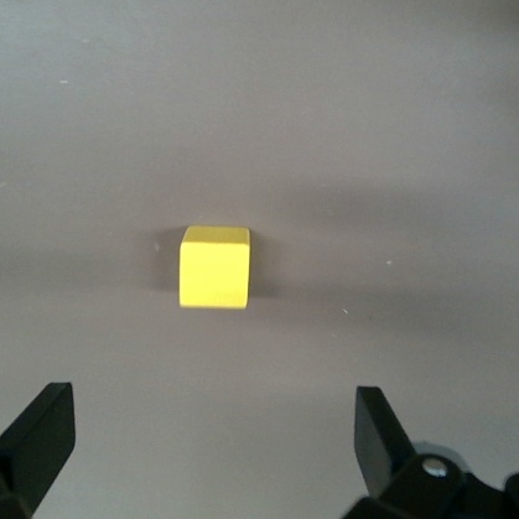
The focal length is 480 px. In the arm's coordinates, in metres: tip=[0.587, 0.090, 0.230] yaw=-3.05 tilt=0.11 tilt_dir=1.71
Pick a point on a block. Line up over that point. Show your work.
Block: at (213, 252)
Spot straight below the gripper: (231, 250)
Gap right in the picture ≈ -0.013 m
Gap up in the picture ≈ -0.001 m
Picture right, in the arm's axes = (cos(yaw), sin(yaw)) = (cos(-3.05), sin(-3.05)) = (-0.996, -0.091)
Picture up, in the arm's axes = (-sin(yaw), cos(yaw)) = (0.091, -0.996)
Move = gap right × picture right + gap up × picture up = -0.013 × (-0.996, -0.091) + (-0.001) × (0.091, -0.996) = (0.013, 0.002) m
New position = tip + move = (0.587, 0.090) + (0.013, 0.002) = (0.600, 0.092) m
Distance to move = √(0.013² + 0.002²) = 0.013 m
Lined up before the move (within 0.02 m)? 0.013 < 0.02, so yes
